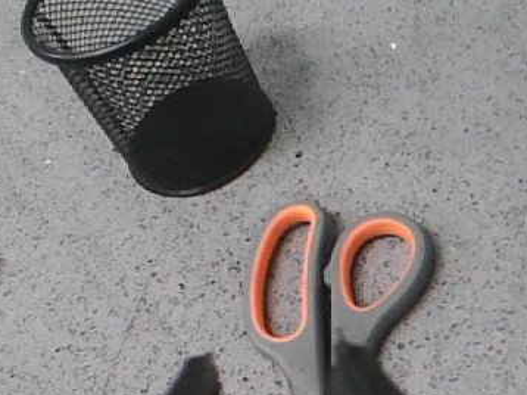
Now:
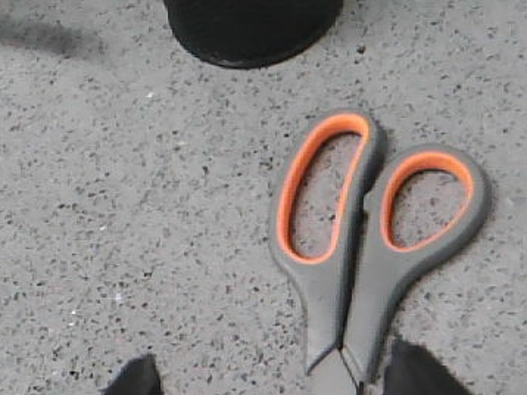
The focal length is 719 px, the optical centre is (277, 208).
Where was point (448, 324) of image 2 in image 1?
[423, 367]
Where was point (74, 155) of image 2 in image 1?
[63, 302]
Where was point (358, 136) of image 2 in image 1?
[308, 224]
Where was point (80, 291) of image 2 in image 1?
out of view
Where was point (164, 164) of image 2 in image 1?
[144, 290]
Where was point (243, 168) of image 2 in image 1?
[215, 276]
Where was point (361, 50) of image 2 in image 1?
[298, 155]
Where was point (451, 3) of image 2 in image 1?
[366, 101]
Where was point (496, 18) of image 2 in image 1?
[406, 103]
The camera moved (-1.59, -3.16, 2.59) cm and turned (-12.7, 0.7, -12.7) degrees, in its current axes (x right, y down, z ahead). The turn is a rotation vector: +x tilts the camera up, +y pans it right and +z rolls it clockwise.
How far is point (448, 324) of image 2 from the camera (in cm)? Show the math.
Match in image 1: (423, 367)
Lens distortion: small
Without the rotation = (423, 367) rotated by (12.7, -0.7, 12.7) degrees = (390, 232)
Disparity in y = 232 − 324 = -92 px
Pixels from centre = 232 − 208 = 24 px
Depth = (focal length × move down − pixels from centre × move ahead) ÷ disparity = (719 × (-3.16) − 24 × 2.59) ÷ (-92) = (-2272.04 − 62.16) ÷ (-92) = -2334.2 ÷ (-92) = 25.4 cm
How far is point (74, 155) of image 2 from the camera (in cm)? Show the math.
Match in image 1: (63, 302)
Lens distortion: small
Without the rotation = (63, 302) rotated by (12.7, -0.7, 12.7) degrees = (55, 93)
Disparity in y = 93 − 155 = -62 px
Pixels from centre = 93 − 208 = -115 px
Depth = (focal length × move down − pixels from centre × move ahead) ÷ disparity = (719 × (-3.16) − (-115) × 2.59) ÷ (-62) = (-2272.04 − (-297.85)) ÷ (-62) = -1974.19 ÷ (-62) = 31.8 cm
